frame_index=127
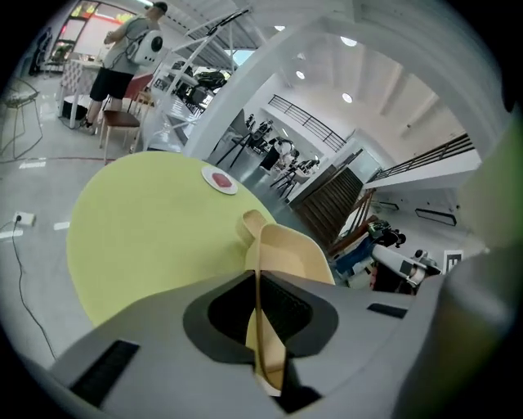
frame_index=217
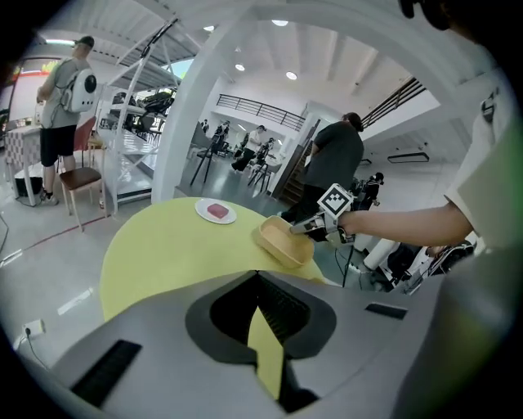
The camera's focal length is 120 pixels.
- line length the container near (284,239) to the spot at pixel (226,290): 36 centimeters
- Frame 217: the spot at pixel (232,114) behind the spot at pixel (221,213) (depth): 510 centimeters
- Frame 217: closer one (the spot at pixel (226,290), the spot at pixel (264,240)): the spot at pixel (226,290)
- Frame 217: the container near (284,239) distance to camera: 41 centimeters
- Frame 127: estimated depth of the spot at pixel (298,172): 258 centimeters
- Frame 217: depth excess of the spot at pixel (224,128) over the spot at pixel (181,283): 397 centimeters
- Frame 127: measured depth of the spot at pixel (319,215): 281 centimeters
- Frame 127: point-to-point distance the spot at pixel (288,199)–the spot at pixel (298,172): 64 centimeters
